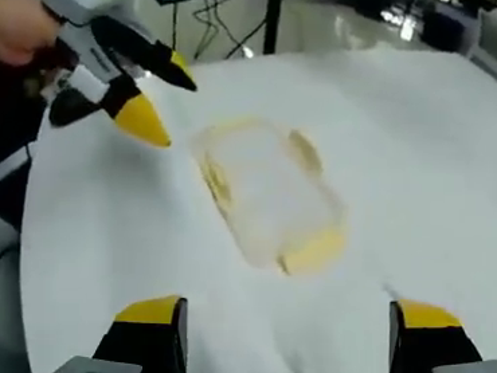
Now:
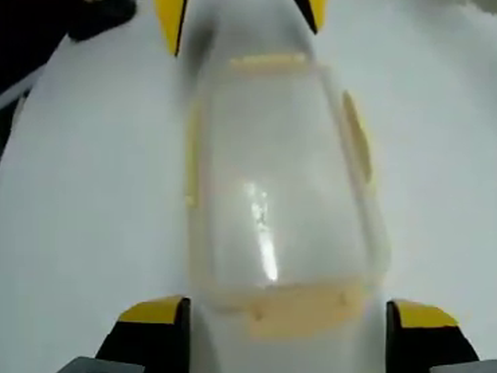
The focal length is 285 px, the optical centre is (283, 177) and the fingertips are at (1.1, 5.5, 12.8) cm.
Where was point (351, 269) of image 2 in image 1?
[325, 222]
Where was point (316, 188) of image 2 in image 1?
[289, 188]
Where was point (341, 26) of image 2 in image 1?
[260, 92]
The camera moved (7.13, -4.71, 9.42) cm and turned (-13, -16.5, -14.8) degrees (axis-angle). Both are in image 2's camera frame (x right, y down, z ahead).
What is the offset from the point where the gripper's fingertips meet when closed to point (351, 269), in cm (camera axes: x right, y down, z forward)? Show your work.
Same point in image 1: (325, 222)
Lens distortion: small
Corrected for the turn = (325, 222) rotated by (13, 16.5, 14.8) degrees = (407, 179)
Parallax in y = 179 - 269 = -90 px
Pixels from centre = 179 - 177 = 2 px
Depth = (focal length * move down - pixels from centre * move ahead) / parallax = (285 * (-4.71) - 2 * 9.42) / (-90) = (-1342.35 - 18.84) / (-90) = -1361.19 / (-90) = 15.1 cm
Right of the camera: about 3.8 cm
Down from the camera: about 5.1 cm
From the fingertips = (right, down, depth) - fingertips = (3.8, 5.1, 15.1) - (1.1, 5.5, 12.8) = (2.7, -0.4, 2.3) cm
Is that point where the fingertips would close? no
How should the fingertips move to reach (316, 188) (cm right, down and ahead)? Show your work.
Same point in image 1: (289, 188)
Lens distortion: small
Corrected for the turn = (289, 188) rotated by (13, 16.5, 14.8) degrees = (380, 134)
Parallax in x = 380 - 316 = 64 px
Pixels from centre = 380 - 283 = 97 px
Depth = (focal length * move right - pixels from centre * move ahead) / parallax = (285 * 7.13 - 97 * 9.42) / 64 = (2032.05 - 913.74) / 64 = 1118.31 / 64 = 17.5 cm
Right of the camera = (x - centre x) * depth / focal length = (316 - 283) * 17.5 / 285 = 2.0 cm
Down from the camera = (y - centre y) * depth / focal length = (188 - 177) * 17.5 / 285 = 0.7 cm
From the fingertips = (right, down, depth) - fingertips = (2.0, 0.7, 17.5) - (1.1, 5.5, 12.8) = (0.9, -4.8, 4.7) cm
Is that point where the fingertips would close? no
